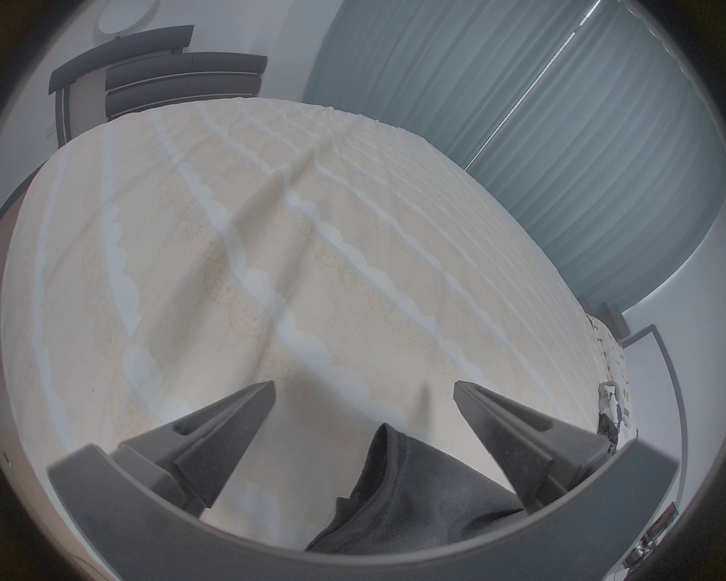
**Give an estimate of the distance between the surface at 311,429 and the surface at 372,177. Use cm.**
29.2 cm

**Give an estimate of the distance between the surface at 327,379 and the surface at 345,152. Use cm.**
33.1 cm

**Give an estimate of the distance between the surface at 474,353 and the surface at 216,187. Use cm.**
27.3 cm

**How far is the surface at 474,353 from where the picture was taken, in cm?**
16.0 cm

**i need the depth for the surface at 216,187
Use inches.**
5.2 in

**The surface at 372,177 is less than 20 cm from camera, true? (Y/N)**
N

